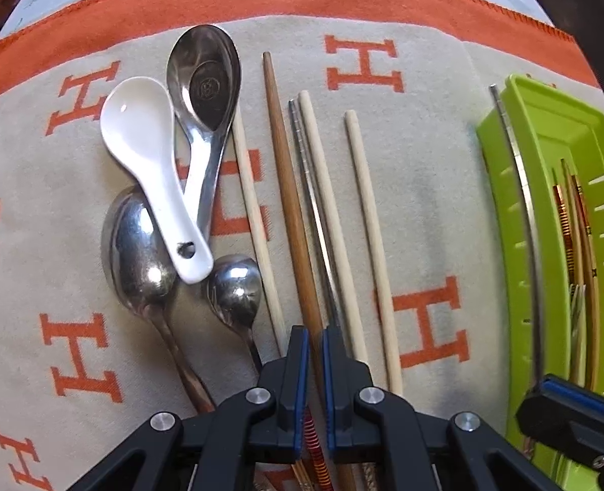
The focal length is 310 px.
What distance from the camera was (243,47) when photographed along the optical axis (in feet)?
0.495

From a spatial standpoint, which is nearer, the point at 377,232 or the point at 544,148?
the point at 377,232

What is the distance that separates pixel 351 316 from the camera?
13.2cm

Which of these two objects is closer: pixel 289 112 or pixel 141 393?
pixel 141 393

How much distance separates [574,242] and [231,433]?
219 millimetres

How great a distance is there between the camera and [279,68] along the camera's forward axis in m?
0.150

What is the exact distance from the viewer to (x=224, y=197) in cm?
13.7

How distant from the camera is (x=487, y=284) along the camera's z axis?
14.3 centimetres

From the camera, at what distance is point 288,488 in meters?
0.118

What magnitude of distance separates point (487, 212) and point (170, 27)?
0.730 feet

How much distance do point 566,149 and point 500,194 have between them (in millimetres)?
103

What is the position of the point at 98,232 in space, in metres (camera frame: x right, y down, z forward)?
(-0.099, -0.007, 0.129)

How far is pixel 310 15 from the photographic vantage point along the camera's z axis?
0.523ft

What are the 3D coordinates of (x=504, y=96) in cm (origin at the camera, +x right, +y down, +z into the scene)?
(10.4, -7.8, 12.3)

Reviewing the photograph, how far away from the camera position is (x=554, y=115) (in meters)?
0.138

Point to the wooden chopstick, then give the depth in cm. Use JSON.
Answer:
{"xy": [289, 205], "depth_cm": 13.7}
